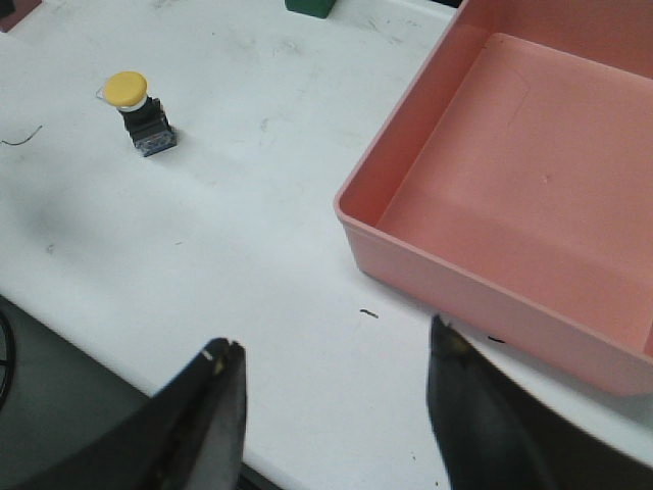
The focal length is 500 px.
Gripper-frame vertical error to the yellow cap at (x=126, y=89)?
You'd move 3.5 centimeters up.
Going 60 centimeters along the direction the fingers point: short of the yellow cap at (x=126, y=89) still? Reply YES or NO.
NO
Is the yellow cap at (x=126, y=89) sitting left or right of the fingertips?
Left, I think.
